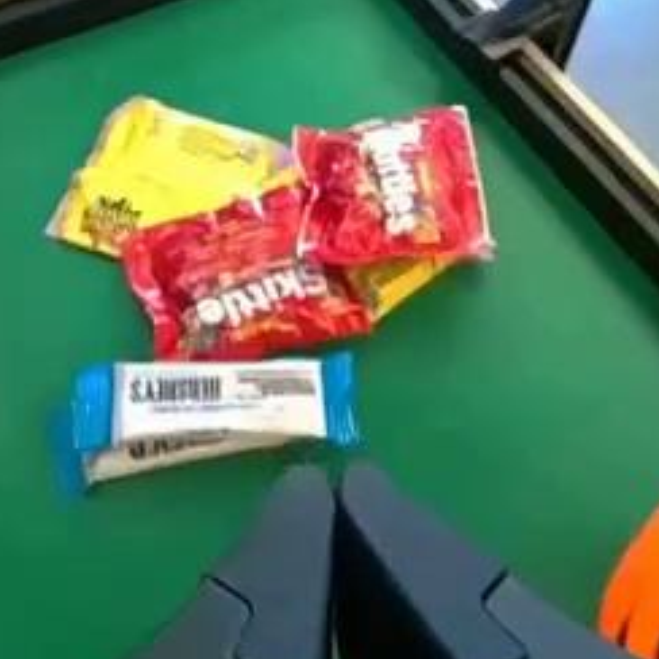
If a flashlight at the red candy packet located at <392, 171> were aimed straight at the yellow packet located at <171, 166>, which way across the photo would its beam point, right or left? -> Left.
Suppose a straight sweep across the picture passes the red candy packet located at <392, 171> and then the yellow packet located at <171, 166>. Does it end on the left or right side? -> Left.
